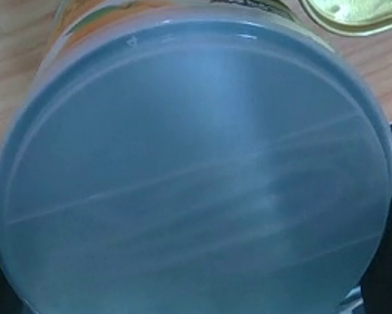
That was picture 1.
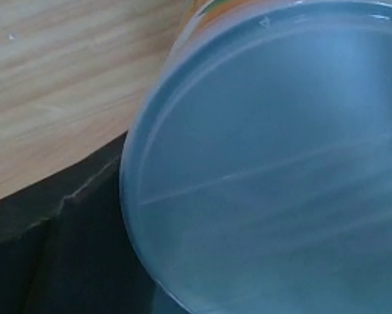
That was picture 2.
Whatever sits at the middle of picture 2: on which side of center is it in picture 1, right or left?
left
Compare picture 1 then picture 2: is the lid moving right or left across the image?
right
